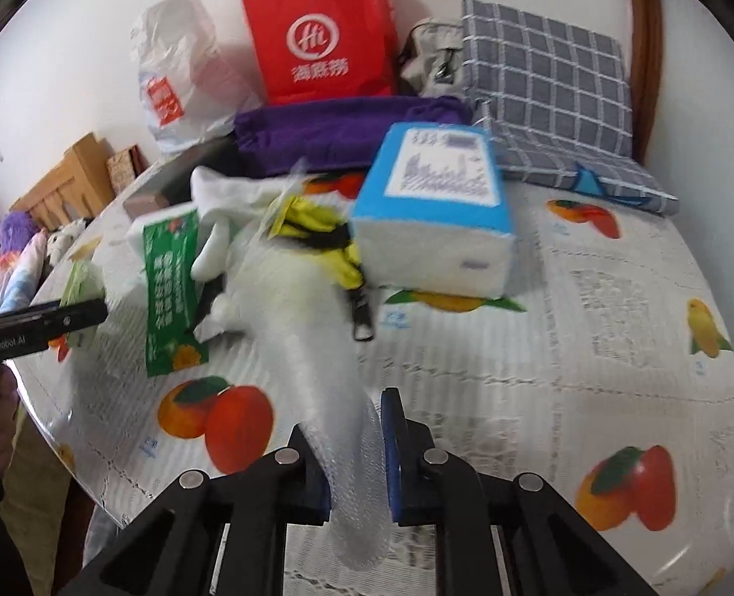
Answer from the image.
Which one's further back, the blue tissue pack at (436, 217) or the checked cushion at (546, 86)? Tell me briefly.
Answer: It would be the checked cushion.
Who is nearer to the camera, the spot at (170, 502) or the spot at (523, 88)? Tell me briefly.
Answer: The spot at (170, 502) is the nearer one.
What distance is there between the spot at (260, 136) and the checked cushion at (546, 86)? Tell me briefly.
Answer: It comes to 43.1 centimeters.
